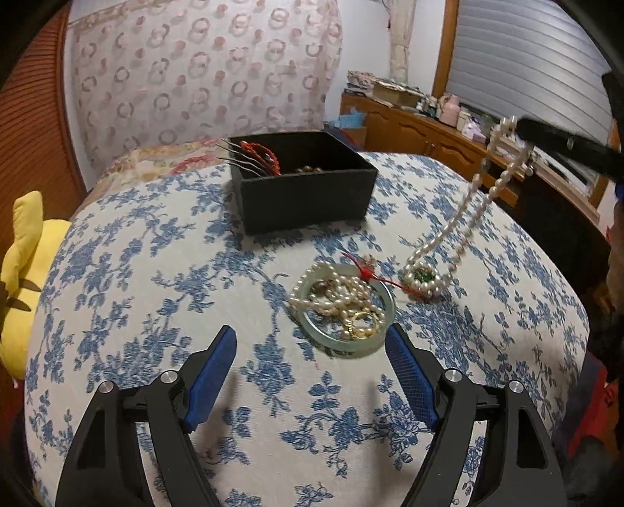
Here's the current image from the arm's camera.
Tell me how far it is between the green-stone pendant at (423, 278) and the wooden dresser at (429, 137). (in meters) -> about 1.505 m
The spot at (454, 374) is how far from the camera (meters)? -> about 0.068 m
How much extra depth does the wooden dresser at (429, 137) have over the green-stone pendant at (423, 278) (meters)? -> about 1.063 m
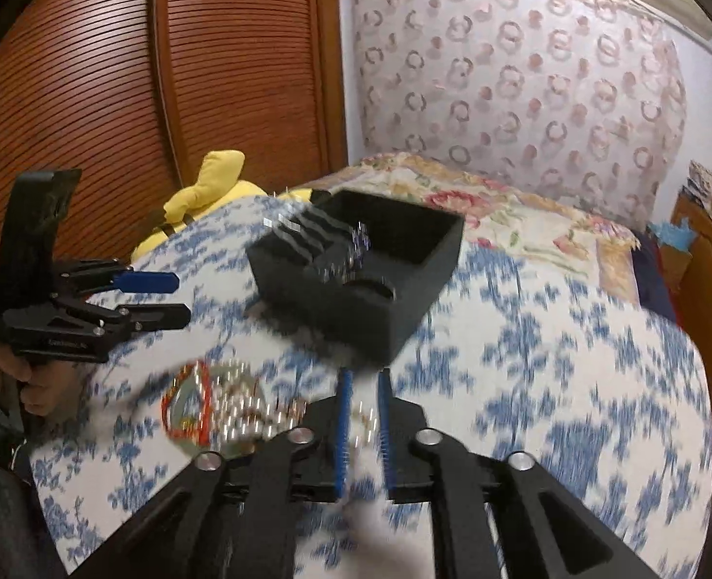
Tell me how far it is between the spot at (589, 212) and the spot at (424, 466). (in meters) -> about 2.152 m
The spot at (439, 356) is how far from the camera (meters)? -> about 0.196 m
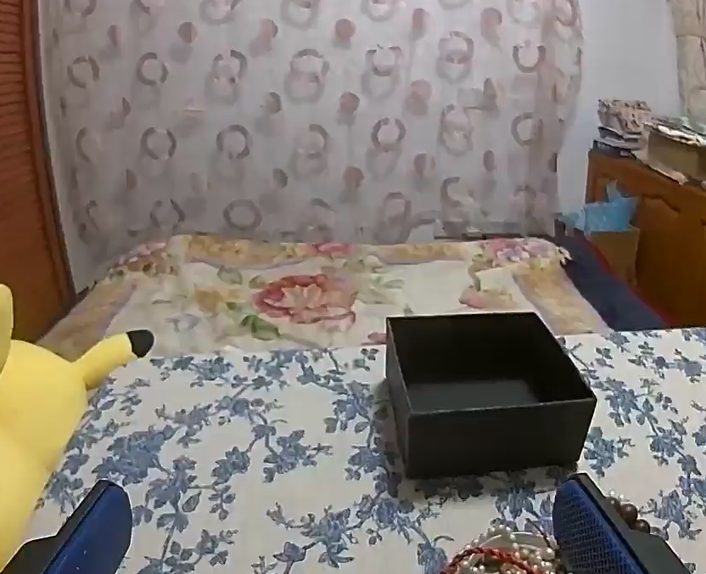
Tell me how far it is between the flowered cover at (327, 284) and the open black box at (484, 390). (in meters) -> about 0.948 m
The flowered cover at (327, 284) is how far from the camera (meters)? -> about 1.345 m
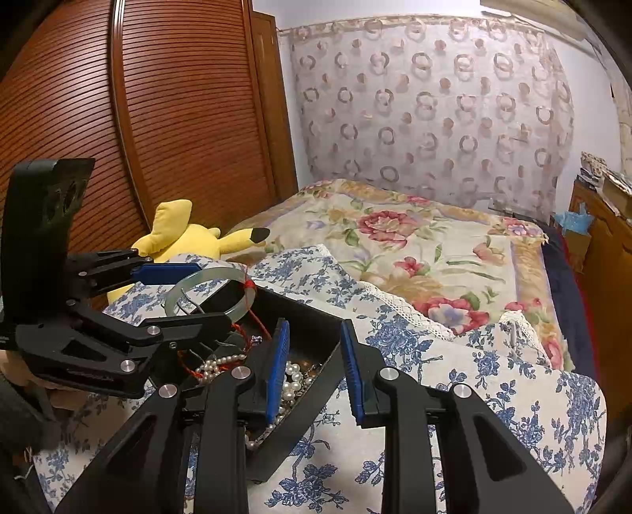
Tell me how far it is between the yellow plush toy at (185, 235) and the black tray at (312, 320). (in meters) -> about 0.595 m
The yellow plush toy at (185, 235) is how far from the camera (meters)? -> about 0.630 m
